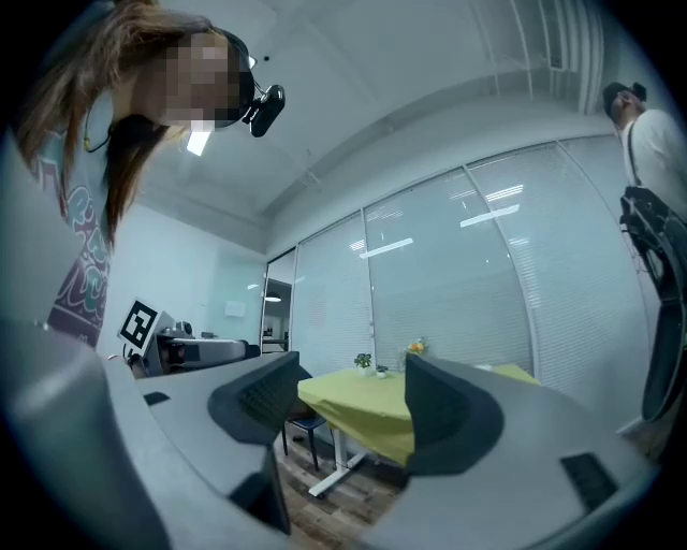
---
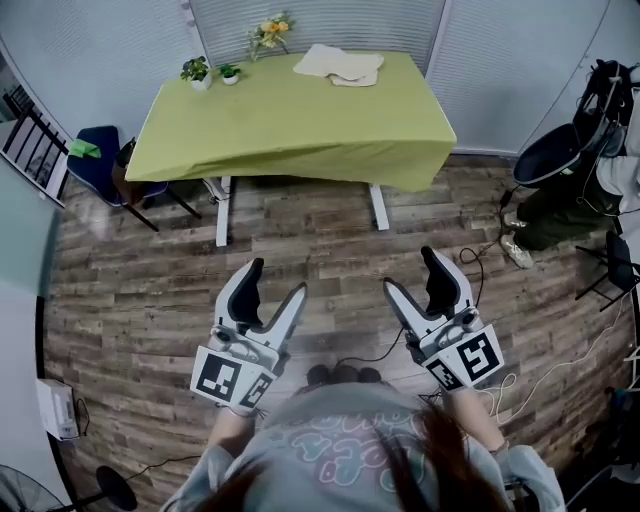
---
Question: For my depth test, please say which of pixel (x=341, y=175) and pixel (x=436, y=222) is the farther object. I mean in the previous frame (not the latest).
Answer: Pixel (x=341, y=175)

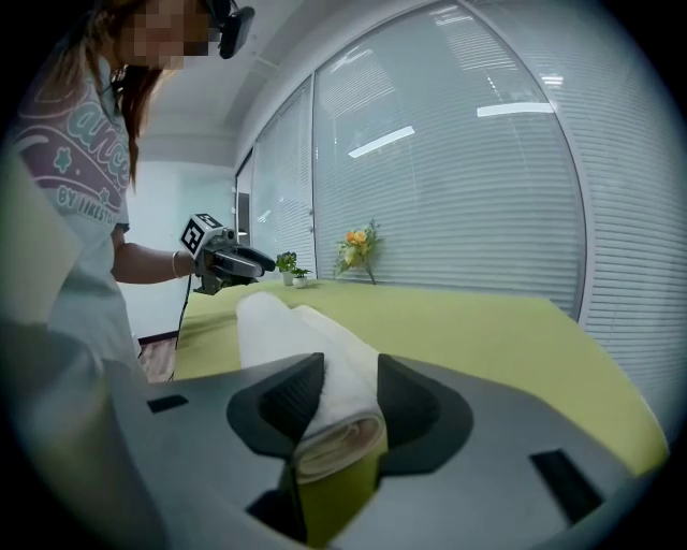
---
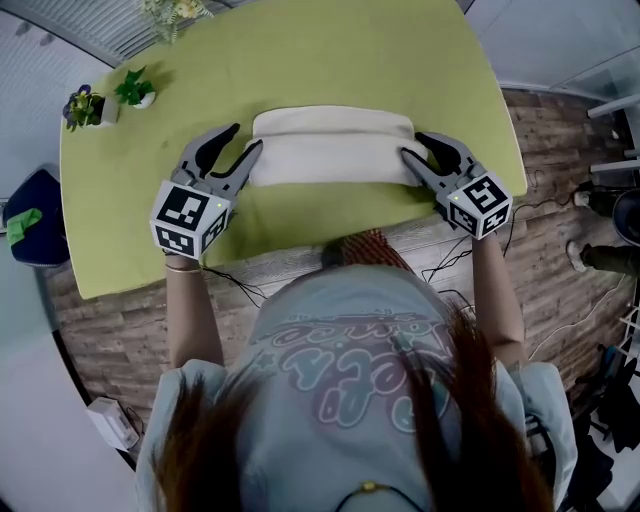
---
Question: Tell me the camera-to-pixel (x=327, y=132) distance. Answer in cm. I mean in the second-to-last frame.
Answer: About 72 centimetres

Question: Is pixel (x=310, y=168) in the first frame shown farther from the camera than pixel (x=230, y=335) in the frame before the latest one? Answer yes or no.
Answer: Yes

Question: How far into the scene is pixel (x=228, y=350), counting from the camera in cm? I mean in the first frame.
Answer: About 14 centimetres

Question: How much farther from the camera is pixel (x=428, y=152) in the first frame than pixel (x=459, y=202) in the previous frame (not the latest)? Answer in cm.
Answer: 93 centimetres

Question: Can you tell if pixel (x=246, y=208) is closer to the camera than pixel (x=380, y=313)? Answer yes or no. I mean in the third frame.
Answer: No

